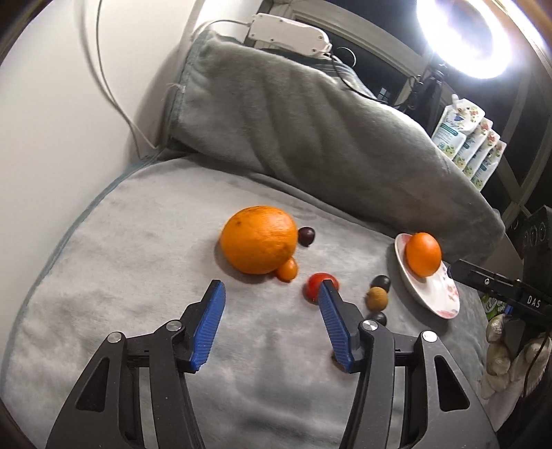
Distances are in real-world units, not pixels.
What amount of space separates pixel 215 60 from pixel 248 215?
0.23 metres

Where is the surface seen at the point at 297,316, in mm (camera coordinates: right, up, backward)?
(24, -82, -187)

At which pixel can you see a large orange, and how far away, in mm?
(259, 239), 170 mm

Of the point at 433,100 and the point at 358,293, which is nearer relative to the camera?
the point at 358,293

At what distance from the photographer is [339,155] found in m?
0.28

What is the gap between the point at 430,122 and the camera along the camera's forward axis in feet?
1.03

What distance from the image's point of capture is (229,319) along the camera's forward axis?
0.16 m

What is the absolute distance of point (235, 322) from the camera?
161 millimetres

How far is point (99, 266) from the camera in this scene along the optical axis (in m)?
0.14

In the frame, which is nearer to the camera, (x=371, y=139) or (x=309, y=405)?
(x=309, y=405)

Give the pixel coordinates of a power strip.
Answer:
(286, 33)

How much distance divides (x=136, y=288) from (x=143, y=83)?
242mm

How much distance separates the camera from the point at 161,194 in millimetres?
231

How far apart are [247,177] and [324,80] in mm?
189

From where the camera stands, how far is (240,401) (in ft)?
0.37

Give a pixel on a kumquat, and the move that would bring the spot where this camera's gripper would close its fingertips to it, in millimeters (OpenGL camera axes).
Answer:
(287, 269), offset (15, -5, -77)

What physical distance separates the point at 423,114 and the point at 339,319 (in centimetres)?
46.6

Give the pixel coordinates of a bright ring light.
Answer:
(465, 35)

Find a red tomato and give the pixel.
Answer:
[316, 282]

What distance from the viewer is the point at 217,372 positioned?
0.12 m

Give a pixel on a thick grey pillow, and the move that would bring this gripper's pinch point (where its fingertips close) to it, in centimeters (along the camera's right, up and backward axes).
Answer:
(310,121), offset (5.3, 18.3, -12.9)

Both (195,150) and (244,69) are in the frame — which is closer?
(244,69)

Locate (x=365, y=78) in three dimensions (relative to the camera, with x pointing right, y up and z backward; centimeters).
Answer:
(49.2, 79.1, -82.1)
